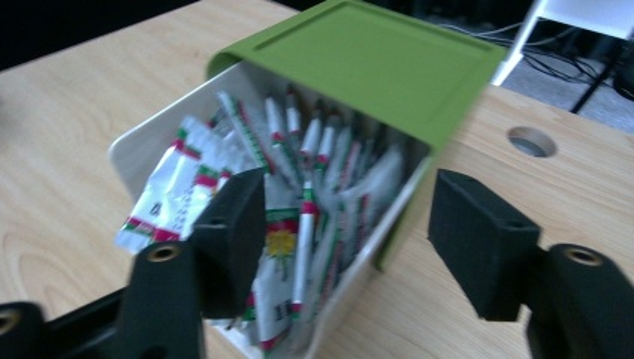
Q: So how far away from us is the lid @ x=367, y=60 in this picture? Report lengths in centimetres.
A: Its depth is about 20.2 centimetres.
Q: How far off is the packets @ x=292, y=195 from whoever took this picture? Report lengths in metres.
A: Around 0.192 metres.
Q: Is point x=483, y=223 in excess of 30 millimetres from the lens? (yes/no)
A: Yes
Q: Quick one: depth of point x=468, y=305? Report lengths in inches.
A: About 9.0 inches from the camera.
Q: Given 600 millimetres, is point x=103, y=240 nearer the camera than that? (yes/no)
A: Yes
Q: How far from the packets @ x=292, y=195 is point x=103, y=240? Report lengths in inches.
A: 6.6 inches
